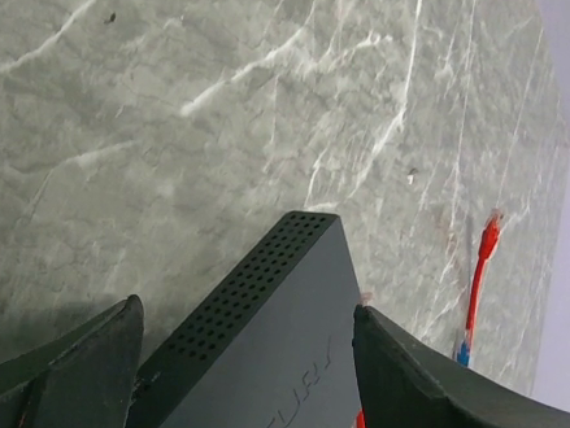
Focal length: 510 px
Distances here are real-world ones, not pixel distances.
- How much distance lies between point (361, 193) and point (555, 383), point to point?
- approximately 0.684 m
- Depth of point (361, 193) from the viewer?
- approximately 0.281 m
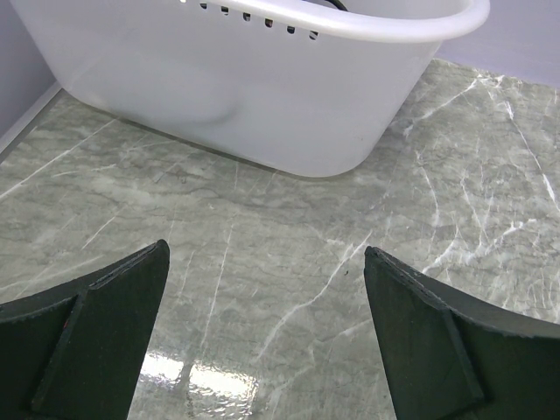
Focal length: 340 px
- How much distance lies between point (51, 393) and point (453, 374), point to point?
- approximately 0.088 m
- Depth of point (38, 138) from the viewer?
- approximately 0.278 m
